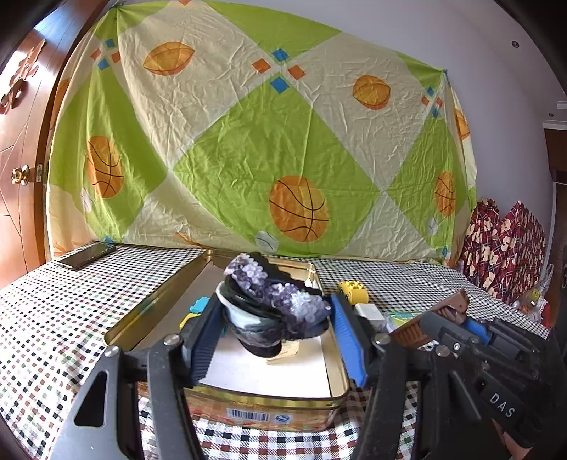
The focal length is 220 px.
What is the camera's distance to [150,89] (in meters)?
0.363

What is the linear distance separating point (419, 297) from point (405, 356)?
0.425 metres

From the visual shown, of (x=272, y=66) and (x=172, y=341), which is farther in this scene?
(x=272, y=66)

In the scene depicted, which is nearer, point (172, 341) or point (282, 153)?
point (172, 341)

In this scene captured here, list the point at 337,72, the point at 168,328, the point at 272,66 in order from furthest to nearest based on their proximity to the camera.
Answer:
the point at 337,72, the point at 272,66, the point at 168,328

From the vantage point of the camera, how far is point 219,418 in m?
0.119

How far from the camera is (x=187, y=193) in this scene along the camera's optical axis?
0.476 metres

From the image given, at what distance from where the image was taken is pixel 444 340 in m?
0.103

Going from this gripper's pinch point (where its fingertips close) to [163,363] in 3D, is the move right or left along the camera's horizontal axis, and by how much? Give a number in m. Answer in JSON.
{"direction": "left", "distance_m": 0.040}

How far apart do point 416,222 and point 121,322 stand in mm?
742

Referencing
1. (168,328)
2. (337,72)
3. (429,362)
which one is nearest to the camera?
(429,362)

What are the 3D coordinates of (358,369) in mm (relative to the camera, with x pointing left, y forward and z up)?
(-30, 67, -48)

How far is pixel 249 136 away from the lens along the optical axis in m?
0.447

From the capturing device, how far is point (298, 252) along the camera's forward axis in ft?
1.839

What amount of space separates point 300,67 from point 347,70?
14.2 centimetres

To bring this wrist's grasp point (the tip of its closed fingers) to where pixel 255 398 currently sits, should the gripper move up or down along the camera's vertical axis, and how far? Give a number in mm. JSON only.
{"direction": "down", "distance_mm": 63}

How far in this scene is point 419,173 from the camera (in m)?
0.551

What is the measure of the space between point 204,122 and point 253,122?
0.372ft

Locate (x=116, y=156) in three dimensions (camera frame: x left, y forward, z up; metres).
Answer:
(0.399, 0.396, 0.213)

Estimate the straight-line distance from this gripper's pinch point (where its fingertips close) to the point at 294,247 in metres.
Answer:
0.424

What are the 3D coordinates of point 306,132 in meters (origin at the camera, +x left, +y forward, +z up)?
(-0.070, 0.469, 0.263)

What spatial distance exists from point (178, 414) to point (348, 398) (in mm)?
172

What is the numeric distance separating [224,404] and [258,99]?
54.6 centimetres

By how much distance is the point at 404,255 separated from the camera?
23.89 inches

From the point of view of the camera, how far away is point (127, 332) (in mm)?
154

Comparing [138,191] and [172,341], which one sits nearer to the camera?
[172,341]

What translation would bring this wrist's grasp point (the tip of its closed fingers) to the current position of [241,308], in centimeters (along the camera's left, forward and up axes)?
(1.6, -3.2, 0.3)
